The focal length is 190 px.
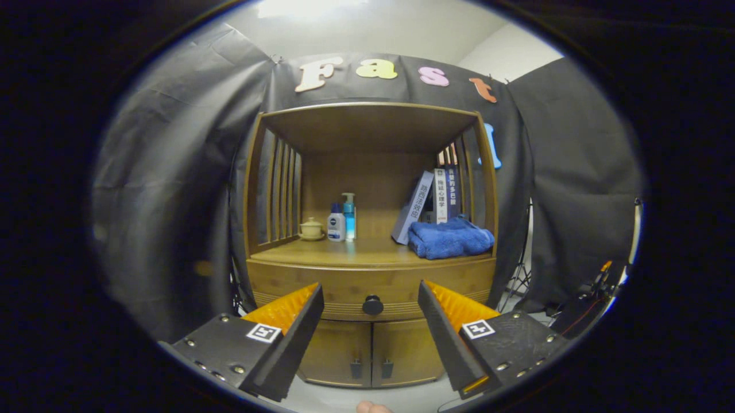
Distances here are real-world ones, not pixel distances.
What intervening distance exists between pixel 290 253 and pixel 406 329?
0.329 meters

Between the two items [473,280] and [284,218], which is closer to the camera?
[473,280]

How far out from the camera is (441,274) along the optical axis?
32.9 centimetres

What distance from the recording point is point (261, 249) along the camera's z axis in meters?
0.390

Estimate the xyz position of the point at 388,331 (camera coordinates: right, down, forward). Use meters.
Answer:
(0.035, 0.293, 0.331)

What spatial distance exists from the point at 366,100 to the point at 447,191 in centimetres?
65.2

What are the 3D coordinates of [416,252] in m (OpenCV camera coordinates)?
(0.099, 0.098, 0.401)

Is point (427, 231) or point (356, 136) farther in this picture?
point (356, 136)

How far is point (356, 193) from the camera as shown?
70.5cm

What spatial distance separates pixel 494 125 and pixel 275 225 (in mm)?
1229

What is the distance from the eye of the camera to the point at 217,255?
563 mm

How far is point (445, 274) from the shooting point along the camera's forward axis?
0.329 m

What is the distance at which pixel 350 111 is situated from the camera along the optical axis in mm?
379

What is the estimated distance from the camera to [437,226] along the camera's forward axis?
450 millimetres

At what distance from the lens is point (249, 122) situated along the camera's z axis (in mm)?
672

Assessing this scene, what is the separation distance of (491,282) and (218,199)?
996 millimetres

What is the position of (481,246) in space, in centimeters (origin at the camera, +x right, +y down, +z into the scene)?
(22.4, 7.7, 33.3)

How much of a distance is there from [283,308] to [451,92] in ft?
4.126

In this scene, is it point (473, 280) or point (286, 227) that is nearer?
point (473, 280)

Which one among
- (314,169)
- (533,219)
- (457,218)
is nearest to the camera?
(457,218)

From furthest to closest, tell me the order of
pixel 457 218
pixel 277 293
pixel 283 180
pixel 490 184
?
pixel 283 180, pixel 457 218, pixel 490 184, pixel 277 293

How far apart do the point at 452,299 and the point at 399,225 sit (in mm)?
486

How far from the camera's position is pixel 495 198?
0.346 meters
